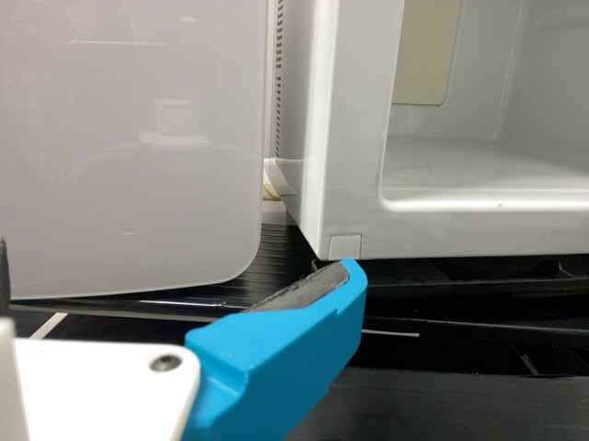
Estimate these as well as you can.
Query: Give me the range from the camera to the spot at 18,184. Round it.
Result: The spot at 18,184 lies at roughly 25 cm from the camera.
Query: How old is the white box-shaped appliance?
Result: Can't tell from the photo.
Query: I want to know how far the spot at 117,254 is from the camera. Round it.
Result: The spot at 117,254 lies at roughly 27 cm from the camera.
Query: Looking at this photo, what's the depth of the point near 354,120? Round it.
Result: In camera coordinates, the point near 354,120 has a depth of 23 cm.
Query: Report the depth value at the spot at 468,367. Round it.
Result: Along the camera's viewing axis, the spot at 468,367 is 28 cm out.
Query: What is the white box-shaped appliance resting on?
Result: A black surface.
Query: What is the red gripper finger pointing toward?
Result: The finger is blue, not red; it points toward the appliance's lower corner.
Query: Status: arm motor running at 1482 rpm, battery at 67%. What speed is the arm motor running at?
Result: The arm motor is running at 1482 rpm.
